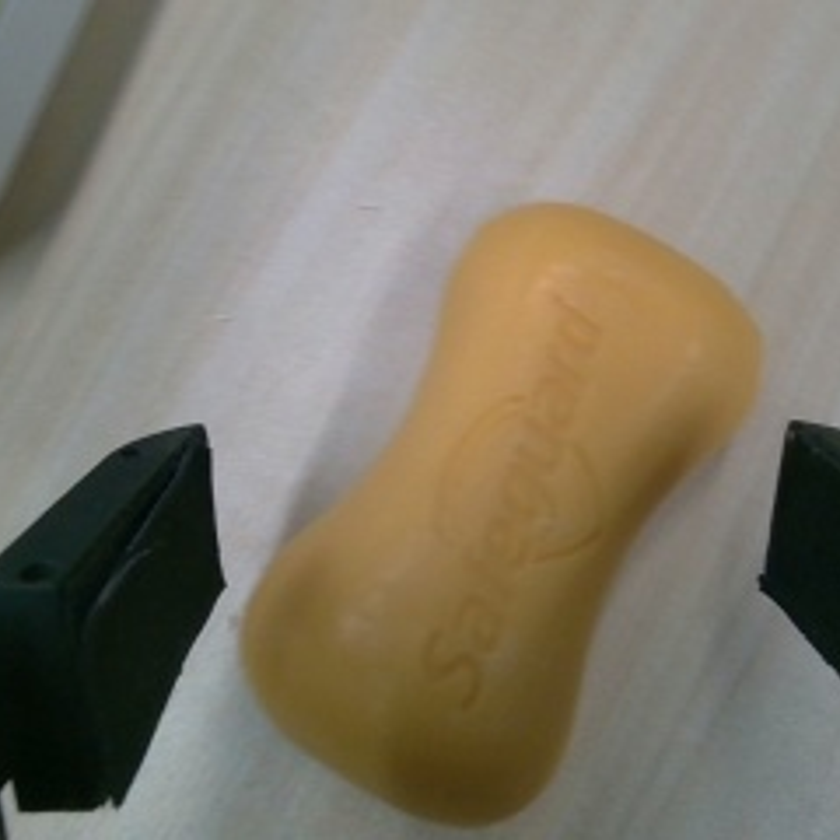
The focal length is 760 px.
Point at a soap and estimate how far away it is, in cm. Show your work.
Position in the image: (512, 509)
Edges: (348, 779), (656, 241)
Apparent size = √((656 - 348)² + (779 - 241)²) = 620 px
Physical size ≈ 8.9 cm
Distance from the camera = focal length · physical size / apparent size = 760 · 8.9 / 620 = 10.9 cm
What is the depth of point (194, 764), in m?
0.13
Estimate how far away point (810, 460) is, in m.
0.09
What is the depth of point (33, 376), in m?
0.14
